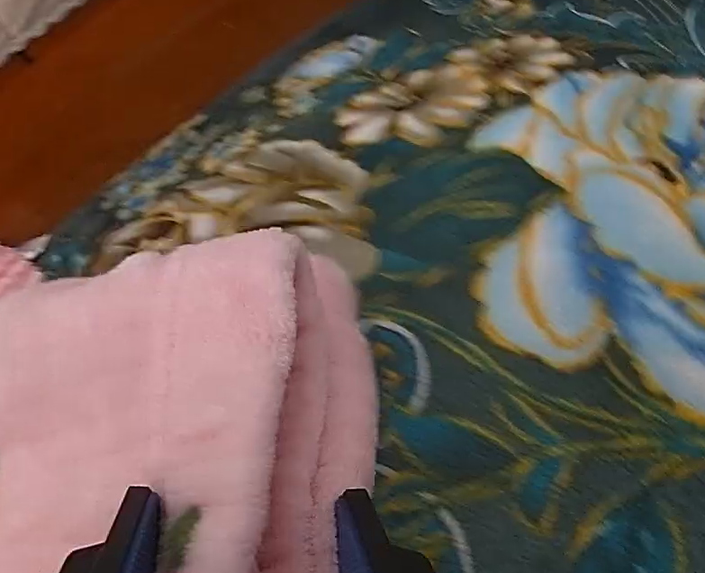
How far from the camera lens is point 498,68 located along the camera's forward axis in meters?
0.335

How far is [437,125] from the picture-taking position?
0.316 meters

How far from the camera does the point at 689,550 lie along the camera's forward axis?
0.133 meters

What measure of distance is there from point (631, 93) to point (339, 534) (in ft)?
0.957

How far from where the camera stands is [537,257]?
23.1cm

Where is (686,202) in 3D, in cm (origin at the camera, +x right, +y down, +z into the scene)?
(15.5, -4.2, 21.9)

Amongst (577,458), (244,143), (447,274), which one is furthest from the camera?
(244,143)

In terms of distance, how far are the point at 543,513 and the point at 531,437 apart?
0.093 feet

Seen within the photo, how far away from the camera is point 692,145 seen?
0.239 meters

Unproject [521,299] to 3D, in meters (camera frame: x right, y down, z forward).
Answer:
(0.070, 0.004, 0.220)

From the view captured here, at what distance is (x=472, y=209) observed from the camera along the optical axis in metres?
0.263

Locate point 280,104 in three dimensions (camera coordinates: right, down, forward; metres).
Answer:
(-0.050, -0.140, 0.407)

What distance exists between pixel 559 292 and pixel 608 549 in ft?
0.339

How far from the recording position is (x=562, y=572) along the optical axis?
14.5 centimetres

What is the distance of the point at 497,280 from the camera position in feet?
0.757

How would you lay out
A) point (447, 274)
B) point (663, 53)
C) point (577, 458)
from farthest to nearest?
point (663, 53) → point (447, 274) → point (577, 458)

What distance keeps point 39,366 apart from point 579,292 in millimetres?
199

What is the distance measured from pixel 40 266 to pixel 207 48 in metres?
0.237

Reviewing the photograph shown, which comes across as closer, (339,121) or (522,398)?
(522,398)

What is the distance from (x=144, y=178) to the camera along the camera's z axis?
412 mm

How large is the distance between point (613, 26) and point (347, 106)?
7.98 inches

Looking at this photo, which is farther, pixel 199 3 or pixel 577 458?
pixel 199 3

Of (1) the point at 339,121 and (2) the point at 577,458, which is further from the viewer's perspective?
(1) the point at 339,121
